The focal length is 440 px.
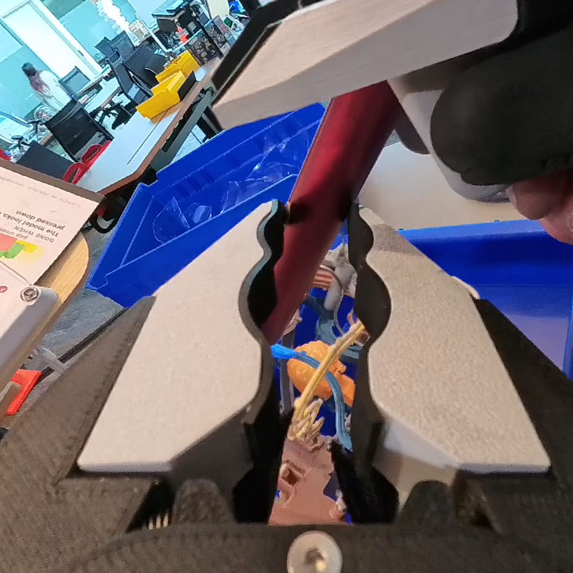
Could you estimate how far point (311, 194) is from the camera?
0.13 m

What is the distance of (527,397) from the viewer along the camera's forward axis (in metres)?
0.07

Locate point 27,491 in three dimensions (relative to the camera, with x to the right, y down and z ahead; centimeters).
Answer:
(-3.5, 2.7, 6.5)

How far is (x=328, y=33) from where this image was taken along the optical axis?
0.275 feet

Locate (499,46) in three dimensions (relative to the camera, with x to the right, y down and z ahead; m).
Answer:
(0.043, -0.048, 0.082)

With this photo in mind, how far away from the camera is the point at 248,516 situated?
17.6 cm

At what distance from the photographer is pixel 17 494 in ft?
0.21

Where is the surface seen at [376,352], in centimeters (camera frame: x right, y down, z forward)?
(1.7, 1.2, 8.1)

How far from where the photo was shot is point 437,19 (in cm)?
7.6

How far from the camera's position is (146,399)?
0.248ft

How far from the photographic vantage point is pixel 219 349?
83 millimetres

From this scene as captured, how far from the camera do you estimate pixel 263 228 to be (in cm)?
11.8
